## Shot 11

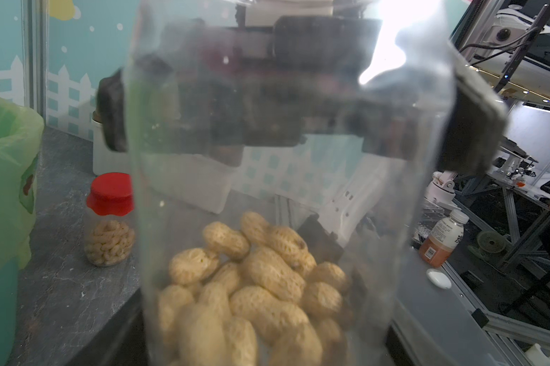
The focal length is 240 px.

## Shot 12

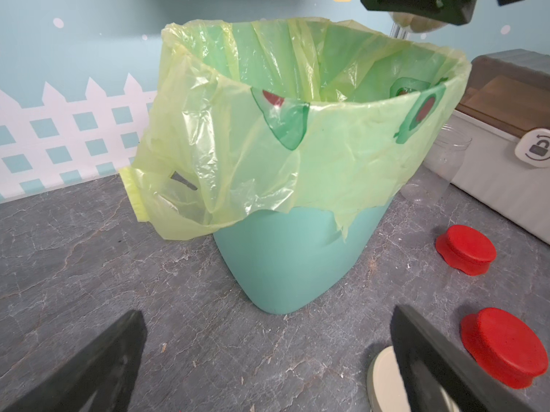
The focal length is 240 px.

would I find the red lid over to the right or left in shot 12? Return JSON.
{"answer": "right"}

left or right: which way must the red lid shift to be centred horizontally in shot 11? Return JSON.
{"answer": "right"}

